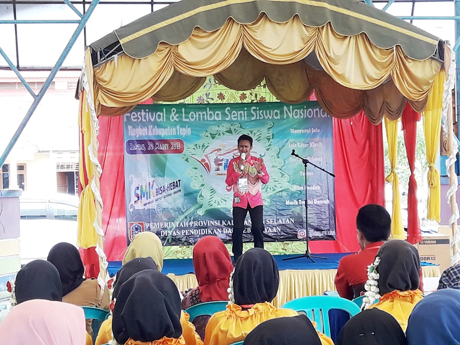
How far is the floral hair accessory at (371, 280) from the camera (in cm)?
178.0
